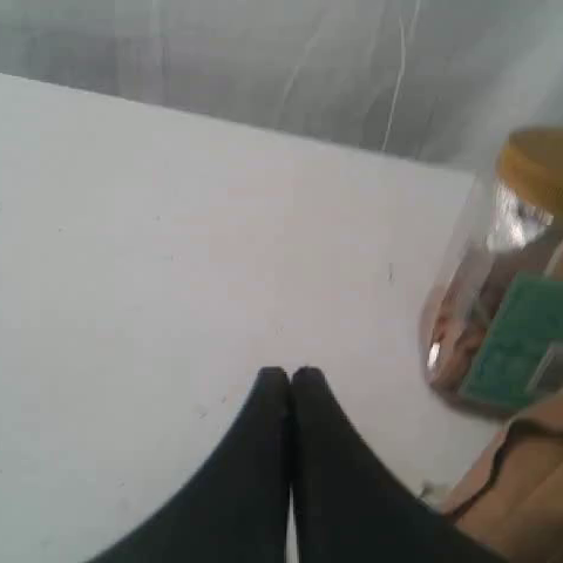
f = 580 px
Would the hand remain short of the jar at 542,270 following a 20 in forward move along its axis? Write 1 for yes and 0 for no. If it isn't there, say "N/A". 0
